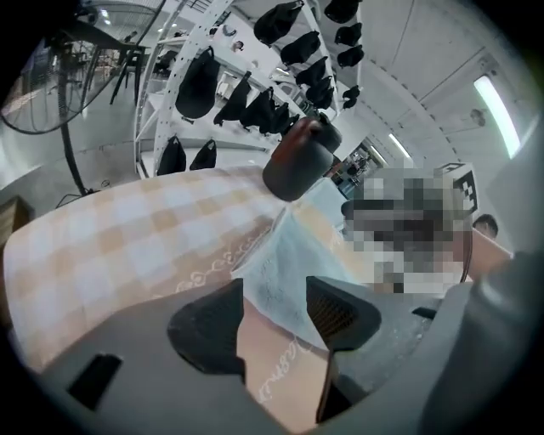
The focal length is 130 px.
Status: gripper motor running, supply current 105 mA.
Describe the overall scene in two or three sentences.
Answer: A gripper with dark fingertips reaches over a surface with a beige and white checked cloth, where a pale blue piece of material lies near a dark rounded object. Behind it, many black items hang in rows on a white rack in a bright indoor space. Part of the view on the right is pixelated.
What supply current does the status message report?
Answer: 105 mA
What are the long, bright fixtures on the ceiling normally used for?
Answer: Lighting the room
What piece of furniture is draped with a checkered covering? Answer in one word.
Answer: Table
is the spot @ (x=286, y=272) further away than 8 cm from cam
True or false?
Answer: true
